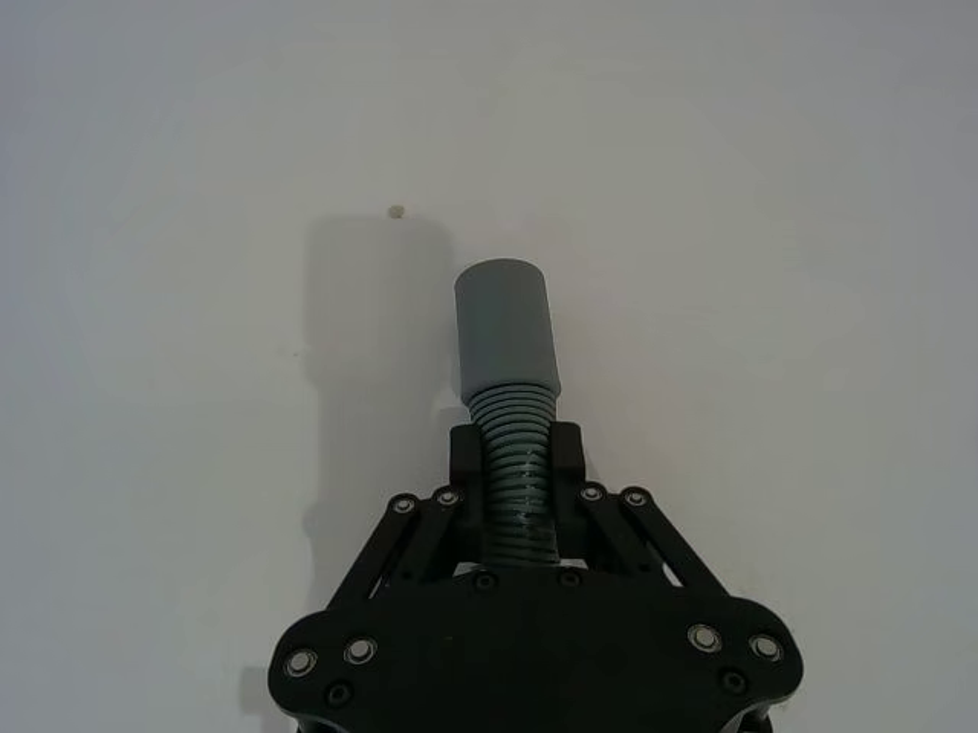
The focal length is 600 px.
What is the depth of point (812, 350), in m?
0.20
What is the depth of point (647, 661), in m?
0.10
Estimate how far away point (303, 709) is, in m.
0.09
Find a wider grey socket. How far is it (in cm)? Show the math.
Position in the image: (503, 315)
Endpoints: (456, 332), (551, 324)
Size in pixels = √((551 − 456)² + (332 − 324)²) = 95 px
Actual size ≈ 2.8 cm
Distance from the camera = focal length × actual size ÷ size in pixels = 600 × 2.8 ÷ 95 = 17.7 cm
